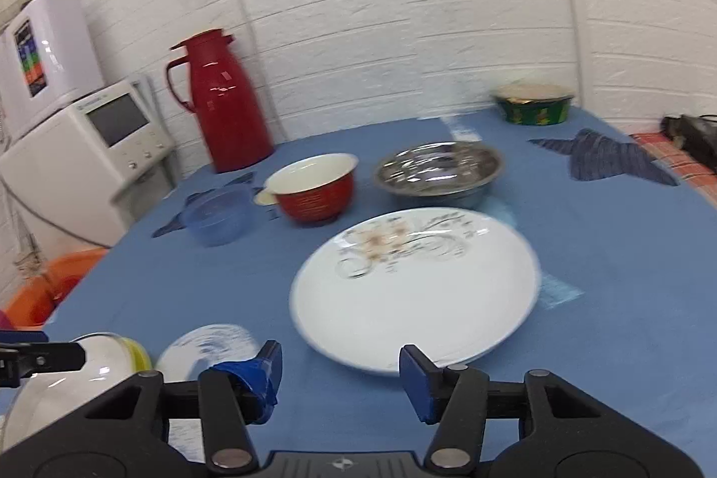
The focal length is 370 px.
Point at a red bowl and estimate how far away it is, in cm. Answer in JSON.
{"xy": [321, 195], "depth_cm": 37.9}
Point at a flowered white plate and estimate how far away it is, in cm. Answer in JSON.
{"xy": [449, 281], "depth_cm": 28.3}
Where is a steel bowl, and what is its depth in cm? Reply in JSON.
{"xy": [455, 173], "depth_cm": 39.3}
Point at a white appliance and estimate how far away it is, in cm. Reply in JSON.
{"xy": [88, 171], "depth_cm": 61.6}
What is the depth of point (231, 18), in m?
0.64
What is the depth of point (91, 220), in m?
0.69
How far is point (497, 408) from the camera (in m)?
0.08
